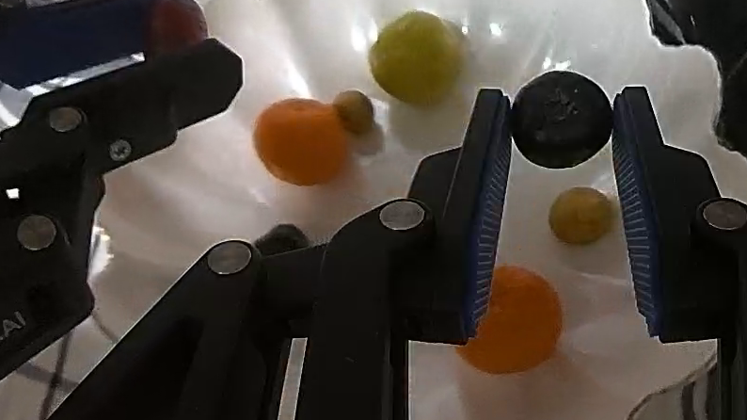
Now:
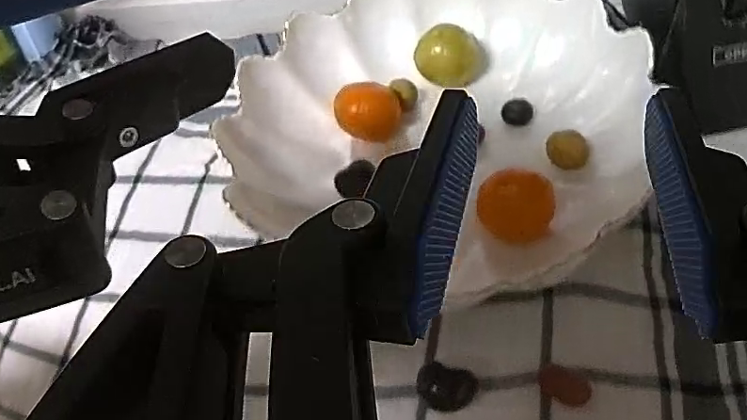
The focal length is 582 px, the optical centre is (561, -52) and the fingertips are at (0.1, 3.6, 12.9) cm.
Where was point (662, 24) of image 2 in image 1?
[735, 42]
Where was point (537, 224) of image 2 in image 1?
[538, 348]
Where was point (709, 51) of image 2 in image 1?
out of view
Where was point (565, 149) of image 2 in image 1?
[583, 214]
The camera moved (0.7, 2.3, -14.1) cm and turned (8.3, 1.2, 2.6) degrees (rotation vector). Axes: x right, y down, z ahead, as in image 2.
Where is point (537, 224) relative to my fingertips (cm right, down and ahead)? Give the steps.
Match in image 1: (538, 348)
Lens distortion: too large to triangulate
Depth ≈ 29.4 cm
Right of the camera ≈ -1.3 cm
Down from the camera ≈ 15.2 cm
Offset = (right, down, depth) - fingertips = (-1.3, 15.2, 29.4) - (0.1, 3.6, 12.9) = (-1.4, 11.6, 16.5) cm
Would the fingertips close on that exact spot? no
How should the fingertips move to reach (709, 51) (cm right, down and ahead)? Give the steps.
Match in image 1: out of view, so can't triangulate
Depth ≈ 35.7 cm
Right of the camera ≈ 9.4 cm
Down from the camera ≈ 6.5 cm
Offset = (right, down, depth) - fingertips = (9.4, 6.5, 35.7) - (0.1, 3.6, 12.9) = (9.3, 2.9, 22.8) cm
Would the fingertips close on that exact spot? no
